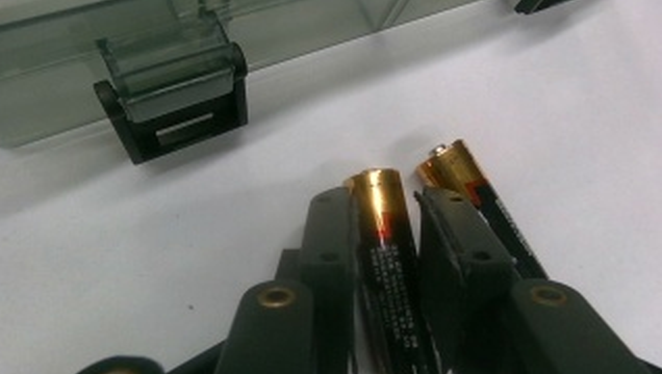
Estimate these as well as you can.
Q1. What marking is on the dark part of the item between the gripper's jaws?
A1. It has lines of small, pale printed text.

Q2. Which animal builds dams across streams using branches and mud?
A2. Beavers build dams across streams using branches and mud.

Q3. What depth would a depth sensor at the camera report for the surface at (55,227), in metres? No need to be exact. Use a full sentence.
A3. Along the camera's viewing axis, the surface at (55,227) is 0.10 m out.

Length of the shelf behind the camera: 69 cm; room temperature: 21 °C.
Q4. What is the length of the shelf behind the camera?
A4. 69 cm

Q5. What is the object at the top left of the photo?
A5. It is part of a clear, greyish plastic case with a black latch.

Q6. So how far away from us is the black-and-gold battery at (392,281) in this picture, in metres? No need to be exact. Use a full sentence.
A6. The camera sees the black-and-gold battery at (392,281) at a depth of 0.09 m.

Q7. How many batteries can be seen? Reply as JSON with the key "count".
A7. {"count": 2}

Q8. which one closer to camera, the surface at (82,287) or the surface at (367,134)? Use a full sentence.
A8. Between the surface at (82,287) and the surface at (367,134), the one more in the foreground is the surface at (82,287).

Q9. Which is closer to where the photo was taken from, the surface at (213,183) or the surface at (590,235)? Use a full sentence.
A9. Of the surface at (213,183) and the surface at (590,235), the camera is closer to the surface at (213,183).

